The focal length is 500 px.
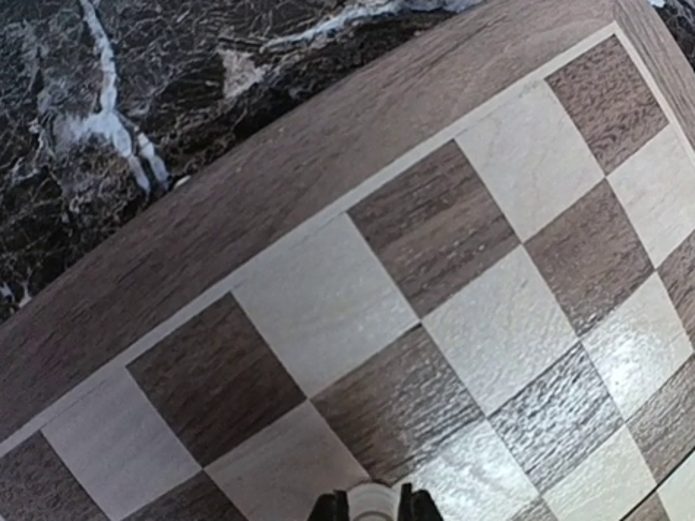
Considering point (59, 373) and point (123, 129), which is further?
point (123, 129)

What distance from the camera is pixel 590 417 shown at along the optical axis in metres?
0.117

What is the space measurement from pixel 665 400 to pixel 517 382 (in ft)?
0.166

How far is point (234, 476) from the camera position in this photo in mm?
108

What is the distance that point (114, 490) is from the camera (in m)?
0.105

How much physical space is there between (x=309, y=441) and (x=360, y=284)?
0.038m

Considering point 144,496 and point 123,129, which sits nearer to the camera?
point 144,496

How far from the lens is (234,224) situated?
10.8 cm

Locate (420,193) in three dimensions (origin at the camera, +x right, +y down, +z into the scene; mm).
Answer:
(16, -15, 112)

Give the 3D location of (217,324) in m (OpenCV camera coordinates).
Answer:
(-0.029, 0.014, 0.108)

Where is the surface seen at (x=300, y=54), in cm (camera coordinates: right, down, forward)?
(-1.3, -5.8, 13.3)

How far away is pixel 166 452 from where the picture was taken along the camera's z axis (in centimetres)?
10.6

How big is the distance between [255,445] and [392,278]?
0.049 meters

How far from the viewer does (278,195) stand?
0.109 meters

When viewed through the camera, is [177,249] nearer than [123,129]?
Yes

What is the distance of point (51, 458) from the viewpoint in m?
0.104

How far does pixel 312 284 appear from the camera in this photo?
11.0cm

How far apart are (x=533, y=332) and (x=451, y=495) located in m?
0.045

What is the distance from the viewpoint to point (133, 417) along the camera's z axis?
0.347 feet

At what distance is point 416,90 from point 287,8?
5.1 centimetres

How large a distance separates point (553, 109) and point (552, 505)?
104 mm
